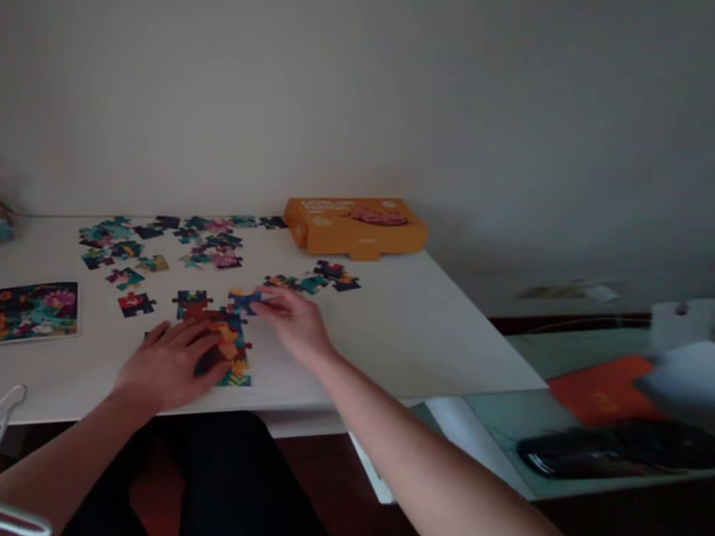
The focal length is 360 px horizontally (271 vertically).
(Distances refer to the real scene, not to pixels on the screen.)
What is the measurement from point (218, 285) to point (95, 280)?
19.4 cm

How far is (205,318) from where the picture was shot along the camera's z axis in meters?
0.48

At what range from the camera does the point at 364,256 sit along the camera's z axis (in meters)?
0.72

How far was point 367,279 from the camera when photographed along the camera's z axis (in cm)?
67.5

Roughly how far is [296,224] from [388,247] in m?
0.17

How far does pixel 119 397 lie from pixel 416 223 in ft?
2.04

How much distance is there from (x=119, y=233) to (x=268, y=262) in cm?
27.4

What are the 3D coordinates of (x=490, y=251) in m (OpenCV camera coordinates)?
(0.388, -0.075, 1.452)

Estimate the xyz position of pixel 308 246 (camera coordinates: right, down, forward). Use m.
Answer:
(-0.081, -0.049, 0.657)

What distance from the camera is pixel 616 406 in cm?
91.6

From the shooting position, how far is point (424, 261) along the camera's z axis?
766 mm

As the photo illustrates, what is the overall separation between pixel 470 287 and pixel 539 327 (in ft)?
0.89

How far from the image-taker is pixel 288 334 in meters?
0.45

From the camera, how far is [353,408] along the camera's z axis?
1.323ft

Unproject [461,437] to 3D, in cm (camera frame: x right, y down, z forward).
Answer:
(17.0, 41.5, 82.9)

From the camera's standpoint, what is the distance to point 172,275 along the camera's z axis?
518 millimetres

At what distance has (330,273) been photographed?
2.141 feet

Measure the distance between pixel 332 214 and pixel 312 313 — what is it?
29.8 cm
